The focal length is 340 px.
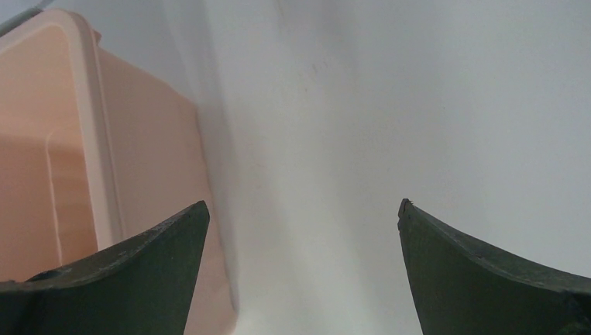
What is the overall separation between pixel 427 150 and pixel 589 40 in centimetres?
13.2

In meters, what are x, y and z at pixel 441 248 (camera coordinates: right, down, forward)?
(0.045, 0.025, 0.100)

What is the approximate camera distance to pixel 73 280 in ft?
0.227

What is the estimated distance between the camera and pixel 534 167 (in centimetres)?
23.6

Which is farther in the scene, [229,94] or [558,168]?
[229,94]

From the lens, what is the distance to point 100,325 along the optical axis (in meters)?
0.072

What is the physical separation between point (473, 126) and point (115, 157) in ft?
0.839

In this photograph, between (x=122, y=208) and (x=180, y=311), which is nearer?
(x=180, y=311)

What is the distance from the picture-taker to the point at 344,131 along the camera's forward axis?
0.951 feet

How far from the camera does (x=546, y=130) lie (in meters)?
0.234

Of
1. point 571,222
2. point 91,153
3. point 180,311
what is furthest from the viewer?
point 571,222

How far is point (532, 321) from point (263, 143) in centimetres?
27.3

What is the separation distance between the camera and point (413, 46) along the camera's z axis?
0.895ft

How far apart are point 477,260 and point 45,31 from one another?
28.2cm

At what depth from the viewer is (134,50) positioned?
15.15 inches

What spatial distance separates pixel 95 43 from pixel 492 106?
0.284m

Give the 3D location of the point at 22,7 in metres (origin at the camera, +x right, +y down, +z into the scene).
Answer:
(-0.362, -0.212, 0.455)

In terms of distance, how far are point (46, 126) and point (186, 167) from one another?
17.6 centimetres

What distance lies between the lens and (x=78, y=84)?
21.1 cm

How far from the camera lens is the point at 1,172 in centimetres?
32.8

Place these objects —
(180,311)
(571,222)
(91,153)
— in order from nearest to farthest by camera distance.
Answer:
(180,311)
(91,153)
(571,222)

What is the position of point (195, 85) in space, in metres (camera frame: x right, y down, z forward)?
(-0.103, -0.085, 0.351)

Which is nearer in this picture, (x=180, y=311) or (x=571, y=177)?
(x=180, y=311)
